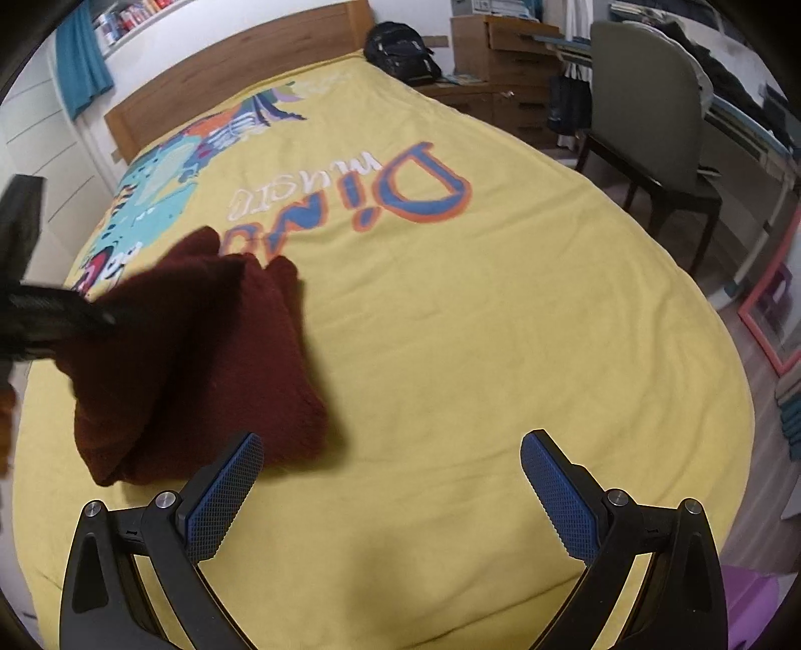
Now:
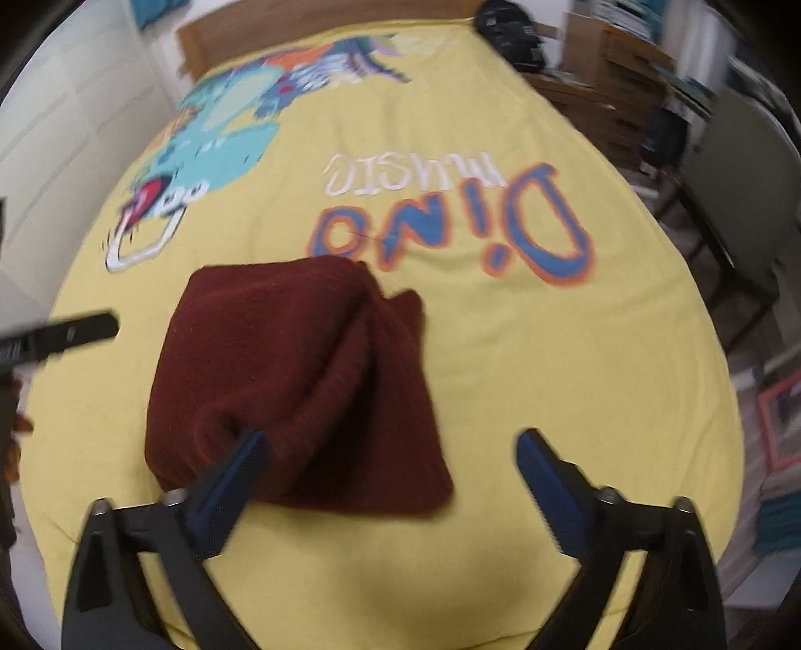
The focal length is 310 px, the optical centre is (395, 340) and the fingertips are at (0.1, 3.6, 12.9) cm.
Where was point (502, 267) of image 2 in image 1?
[372, 223]
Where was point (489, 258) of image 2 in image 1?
[359, 219]
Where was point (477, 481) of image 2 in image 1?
[371, 415]
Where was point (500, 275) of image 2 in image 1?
[371, 229]
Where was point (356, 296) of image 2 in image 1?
[228, 268]
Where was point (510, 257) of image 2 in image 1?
[381, 213]
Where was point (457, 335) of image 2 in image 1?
[332, 287]
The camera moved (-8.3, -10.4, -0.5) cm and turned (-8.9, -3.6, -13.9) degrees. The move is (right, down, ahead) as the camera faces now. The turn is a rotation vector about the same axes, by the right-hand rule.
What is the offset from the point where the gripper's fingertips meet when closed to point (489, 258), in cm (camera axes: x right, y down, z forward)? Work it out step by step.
In image 1: (359, 219)
Lens distortion: small
Without the rotation = (359, 219) rotated by (8.9, 3.6, 13.9) degrees = (415, 157)
Shift in y = 157 - 258 = -101 px
Pixels from centre = 157 - 340 = -183 px
Depth = (focal length * move down - pixels from centre * move ahead) / shift = (310 * (-10.4) - (-183) * (-0.5)) / (-101) = (-3224 - 91.5) / (-101) = -3315.5 / (-101) = 32.8 cm
Right of the camera: about 10.6 cm
Down from the camera: about -9.3 cm
From the fingertips = (right, down, depth) - fingertips = (10.6, -9.3, 32.8) - (0.1, 3.6, 12.9) = (10.5, -12.9, 19.9) cm
Between the fingers? no
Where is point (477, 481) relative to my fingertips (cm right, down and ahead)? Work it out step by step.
In image 1: (371, 415)
Lens distortion: too large to triangulate
Depth by eye: about 23.7 cm
Right of the camera: about 7.0 cm
Down from the camera: about 12.0 cm
From the fingertips = (right, down, depth) - fingertips = (7.0, 12.0, 23.7) - (0.1, 3.6, 12.9) = (6.9, 8.4, 10.8) cm
Between the fingers? no
